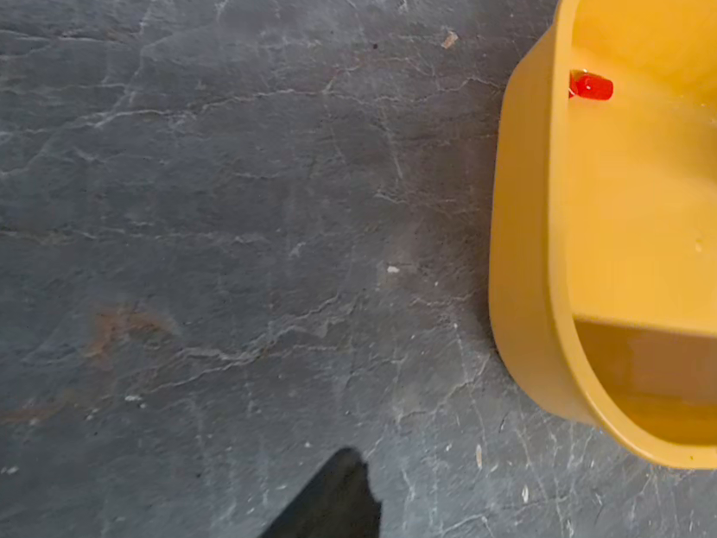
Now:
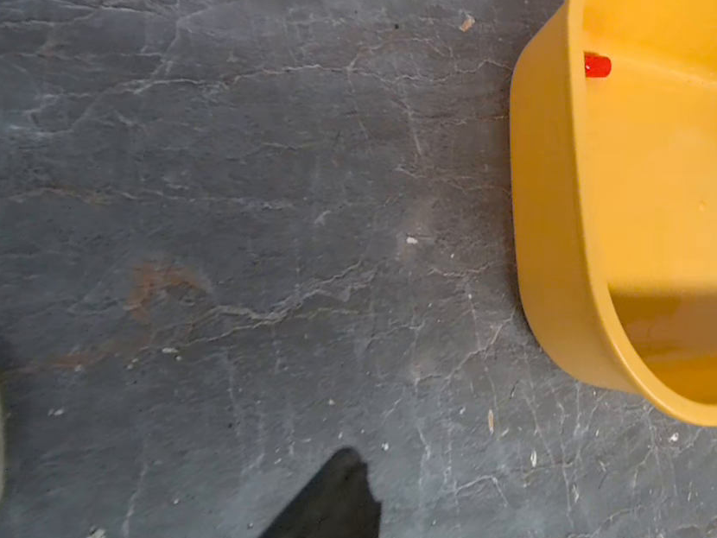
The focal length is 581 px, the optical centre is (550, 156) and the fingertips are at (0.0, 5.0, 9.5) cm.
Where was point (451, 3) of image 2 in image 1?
[432, 20]
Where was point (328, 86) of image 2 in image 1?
[302, 111]
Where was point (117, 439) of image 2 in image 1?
[75, 496]
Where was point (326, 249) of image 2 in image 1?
[302, 282]
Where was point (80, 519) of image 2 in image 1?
out of view
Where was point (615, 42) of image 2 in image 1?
[615, 65]
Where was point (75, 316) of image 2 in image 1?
[30, 366]
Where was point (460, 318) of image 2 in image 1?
[445, 349]
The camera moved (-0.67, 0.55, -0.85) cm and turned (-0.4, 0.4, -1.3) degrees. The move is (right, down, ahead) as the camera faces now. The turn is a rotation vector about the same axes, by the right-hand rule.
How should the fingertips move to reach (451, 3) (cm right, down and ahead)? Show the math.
Same point in image 1: (432, 20)
Lens distortion: small
Without the rotation = (432, 20) rotated by (0.4, -0.4, 1.3) degrees = (431, 13)
Shift in x = 431 − 451 = -20 px
Pixels from centre = 431 − 550 = -119 px
Depth = (focal length × move right − pixels from centre × move ahead) ÷ shift = (581 × (-0.67) − (-119) × (-0.85)) ÷ (-20) = (-389.27 − 101.15) ÷ (-20) = -490.42 ÷ (-20) = 24.5 cm
Right of the camera ≈ -4.2 cm
Down from the camera ≈ -6.0 cm
From the fingertips = (right, down, depth) − fingertips = (-4.2, -6.0, 24.5) − (0.0, 5.0, 9.5) = (-4.2, -11.0, 15.0) cm
Is that point where the fingertips would close? no
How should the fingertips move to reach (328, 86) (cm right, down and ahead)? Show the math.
Same point in image 1: (302, 111)
Lens distortion: small
Without the rotation = (302, 111) rotated by (0.4, -0.4, 1.3) degrees = (298, 101)
Shift in x = 298 − 328 = -30 px
Pixels from centre = 298 − 550 = -252 px
Depth = (focal length × move right − pixels from centre × move ahead) ÷ shift = (581 × (-0.67) − (-252) × (-0.85)) ÷ (-30) = (-389.27 − 214.2) ÷ (-30) = -603.47 ÷ (-30) = 20.1 cm
Right of the camera = (x − centre x) × depth ÷ focal length = (328 − 550) × 20.1 ÷ 581 = -7.7 cm
Down from the camera = (y − centre y) × depth ÷ focal length = (86 − 156) × 20.1 ÷ 581 = -2.4 cm
From the fingertips = (right, down, depth) − fingertips = (-7.7, -2.4, 20.1) − (0.0, 5.0, 9.5) = (-7.7, -7.4, 10.6) cm
Is that point where the fingertips would close? no
